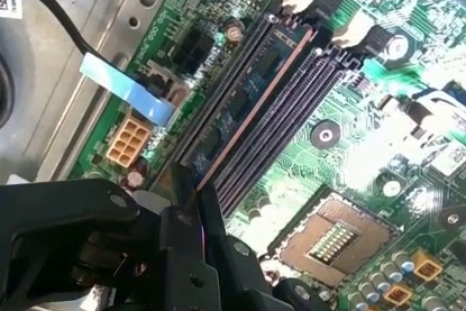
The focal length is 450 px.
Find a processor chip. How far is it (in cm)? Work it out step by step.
Position in the image: (336, 237)
Opposite edges: (309, 274), (358, 207)
Size in pixels = √((358 − 309)² + (274 − 207)²) = 83 px
True size ≈ 3.9 cm
Depth = focal length × true size / size in pixels = 450 × 3.9 / 83 = 21.1 cm
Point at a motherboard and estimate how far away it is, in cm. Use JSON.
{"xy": [344, 76], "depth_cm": 16.4}
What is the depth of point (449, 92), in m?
0.152
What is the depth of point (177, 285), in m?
0.087
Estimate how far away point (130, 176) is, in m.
0.172
